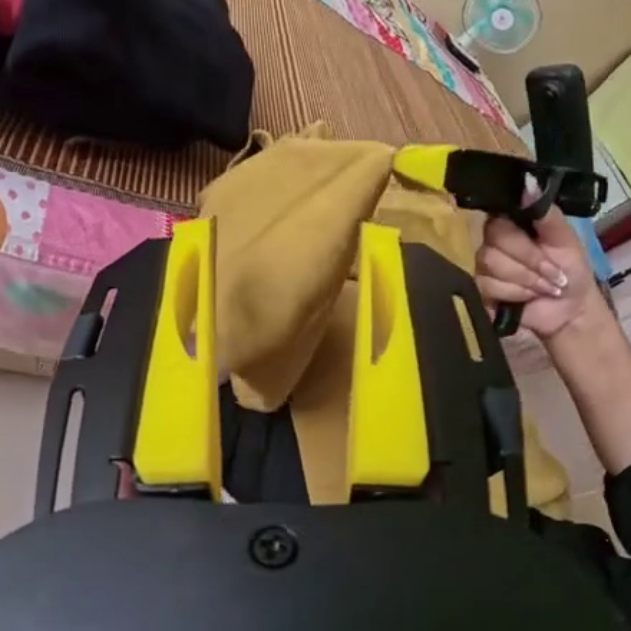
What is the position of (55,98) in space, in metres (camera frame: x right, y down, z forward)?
(-0.235, -0.184, 0.281)

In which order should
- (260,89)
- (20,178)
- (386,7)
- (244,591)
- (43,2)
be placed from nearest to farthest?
(244,591) → (43,2) → (20,178) → (260,89) → (386,7)

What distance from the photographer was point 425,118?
1.046m

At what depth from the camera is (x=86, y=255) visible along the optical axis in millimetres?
368

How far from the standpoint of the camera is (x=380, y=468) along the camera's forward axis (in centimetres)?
7.1

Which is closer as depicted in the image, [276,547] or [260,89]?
[276,547]

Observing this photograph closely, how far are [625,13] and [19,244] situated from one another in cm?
333.3

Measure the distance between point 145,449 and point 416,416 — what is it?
0.050 meters

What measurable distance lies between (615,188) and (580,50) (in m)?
0.986

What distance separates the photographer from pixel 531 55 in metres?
2.085

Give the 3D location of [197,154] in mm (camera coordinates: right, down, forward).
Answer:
(-152, -201, 475)

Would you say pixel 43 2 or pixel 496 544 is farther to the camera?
pixel 43 2

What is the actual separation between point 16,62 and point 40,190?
149mm

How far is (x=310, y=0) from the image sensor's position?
3.106 feet

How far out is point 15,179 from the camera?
32.0cm

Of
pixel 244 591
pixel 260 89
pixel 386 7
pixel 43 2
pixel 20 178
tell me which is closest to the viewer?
pixel 244 591

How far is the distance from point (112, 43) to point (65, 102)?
7.8 centimetres

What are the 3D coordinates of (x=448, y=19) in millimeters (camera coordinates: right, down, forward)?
(796, -1646, 1841)

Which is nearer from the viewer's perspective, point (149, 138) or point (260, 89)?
point (149, 138)

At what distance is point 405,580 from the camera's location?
0.168ft

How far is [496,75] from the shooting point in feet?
7.322

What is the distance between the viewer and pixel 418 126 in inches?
38.79

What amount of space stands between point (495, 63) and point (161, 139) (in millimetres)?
2612
